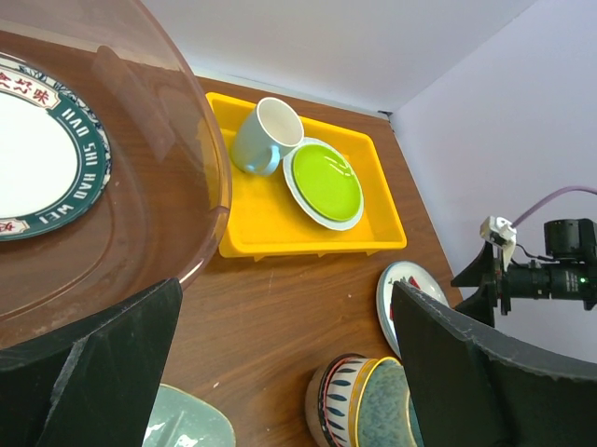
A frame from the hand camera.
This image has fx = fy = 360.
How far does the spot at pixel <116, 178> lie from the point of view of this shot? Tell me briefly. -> 44.8 centimetres, roughly.
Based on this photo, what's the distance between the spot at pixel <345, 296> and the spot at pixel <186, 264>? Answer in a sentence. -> They're about 37.2 centimetres apart.
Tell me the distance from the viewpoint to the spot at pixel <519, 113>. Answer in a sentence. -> I'd say 79.7 centimetres.
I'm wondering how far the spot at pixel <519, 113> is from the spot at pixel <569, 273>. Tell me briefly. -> About 43.1 centimetres.
